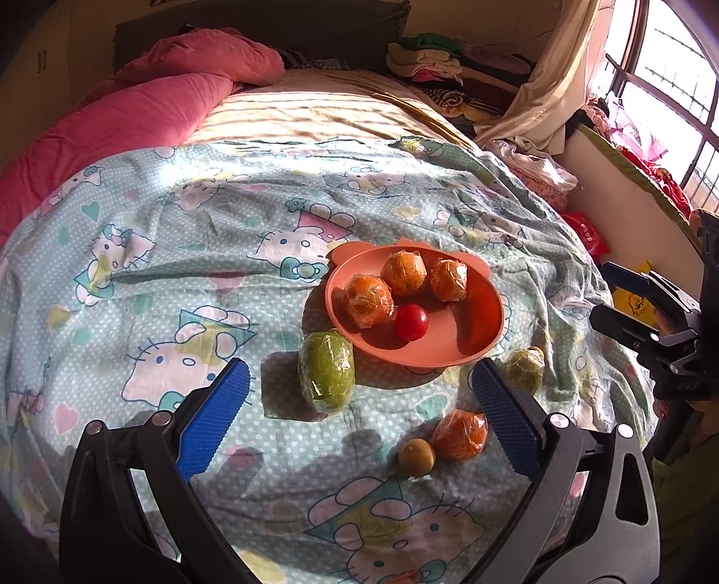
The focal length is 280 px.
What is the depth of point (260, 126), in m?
0.490
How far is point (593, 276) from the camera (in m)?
0.331
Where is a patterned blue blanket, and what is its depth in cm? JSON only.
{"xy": [202, 234], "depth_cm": 25.4}
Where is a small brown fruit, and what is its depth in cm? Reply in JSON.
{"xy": [417, 457], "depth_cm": 15.5}
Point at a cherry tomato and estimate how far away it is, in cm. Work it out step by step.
Position in the image: (411, 322)
Edges: (412, 303), (412, 341)
Size in the image = 341 − 303 = 38 px
Physical size ≈ 3.1 cm
Distance from the camera = focal length × physical size ÷ size in the image = 280 × 3.1 ÷ 38 = 22.8 cm
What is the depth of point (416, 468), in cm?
15.2
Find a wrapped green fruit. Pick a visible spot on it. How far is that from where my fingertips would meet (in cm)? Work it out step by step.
Where the fingertips would meet: pixel (358, 359), depth ≈ 13.1 cm
Wrapped green fruit: pixel (326, 376), depth ≈ 16.1 cm
Forward = object depth − fingertip depth = 16.1 − 13.1 = 3.0 cm
Right of the fingertips ≈ -2.0 cm
Down from the fingertips ≈ 1.9 cm
Total distance = √(forward² + right² + down²) = √(3.0² + (-2.0)² + 1.9²) = 4.1 cm
